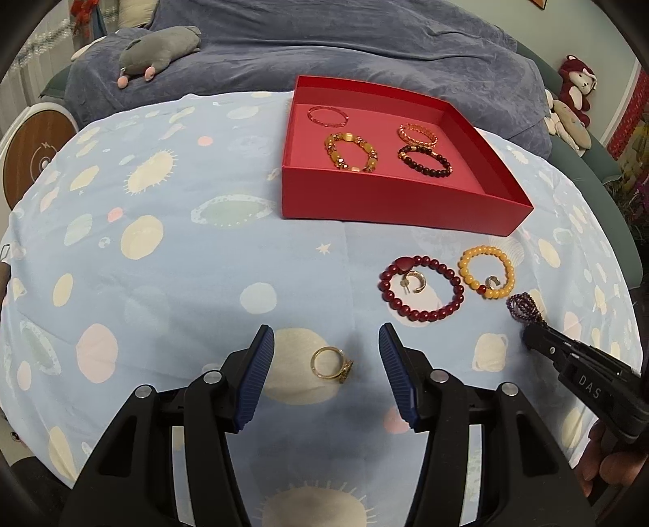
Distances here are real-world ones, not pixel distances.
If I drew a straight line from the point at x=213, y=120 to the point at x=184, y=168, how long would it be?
About 11.2 cm apart.
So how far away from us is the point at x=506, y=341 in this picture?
The depth is 15.8 cm.
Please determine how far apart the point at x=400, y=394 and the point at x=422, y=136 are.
Close to 34.4 cm.
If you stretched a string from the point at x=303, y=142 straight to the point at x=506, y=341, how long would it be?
About 28.1 cm apart.
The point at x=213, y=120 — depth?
Roughly 27.4 cm.
